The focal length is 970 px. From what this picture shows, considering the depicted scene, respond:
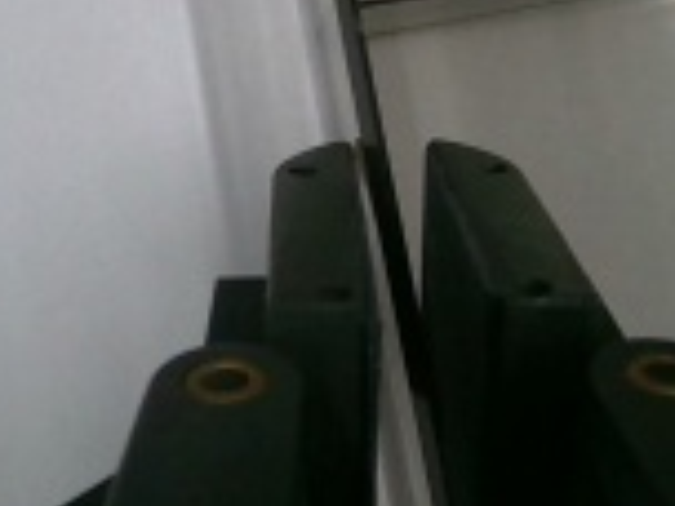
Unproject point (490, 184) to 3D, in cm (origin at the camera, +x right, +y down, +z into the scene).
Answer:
(1.4, -0.6, 9.0)

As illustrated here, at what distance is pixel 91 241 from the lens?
120 millimetres

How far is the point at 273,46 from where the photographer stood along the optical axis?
122mm

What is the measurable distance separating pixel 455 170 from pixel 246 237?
0.038 meters

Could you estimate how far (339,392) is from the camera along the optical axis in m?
0.073

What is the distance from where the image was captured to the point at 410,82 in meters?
0.124

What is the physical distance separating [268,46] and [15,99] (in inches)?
1.28

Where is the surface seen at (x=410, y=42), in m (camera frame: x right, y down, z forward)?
(0.009, -0.028, 0.124)

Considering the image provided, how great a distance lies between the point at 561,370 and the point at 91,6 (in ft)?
0.252

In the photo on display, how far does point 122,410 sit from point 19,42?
0.048 meters

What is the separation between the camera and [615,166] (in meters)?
0.128

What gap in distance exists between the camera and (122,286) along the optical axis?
4.76 inches

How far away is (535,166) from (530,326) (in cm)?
5.7

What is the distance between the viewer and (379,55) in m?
0.124

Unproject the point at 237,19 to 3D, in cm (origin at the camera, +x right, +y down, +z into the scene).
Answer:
(-1.3, -3.0, 12.1)

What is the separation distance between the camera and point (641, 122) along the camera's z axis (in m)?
0.128

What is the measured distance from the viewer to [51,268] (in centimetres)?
12.0
